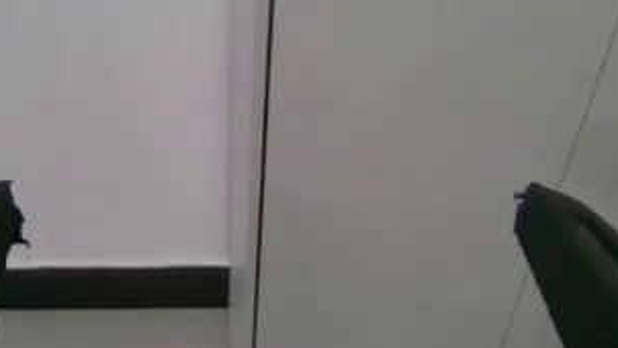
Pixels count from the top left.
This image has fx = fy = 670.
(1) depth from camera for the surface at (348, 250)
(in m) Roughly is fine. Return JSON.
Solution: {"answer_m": 0.56}
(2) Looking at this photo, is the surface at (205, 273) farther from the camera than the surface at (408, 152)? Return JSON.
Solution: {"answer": true}
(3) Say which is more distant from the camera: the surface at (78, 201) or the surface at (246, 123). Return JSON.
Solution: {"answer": "surface at (78, 201)"}
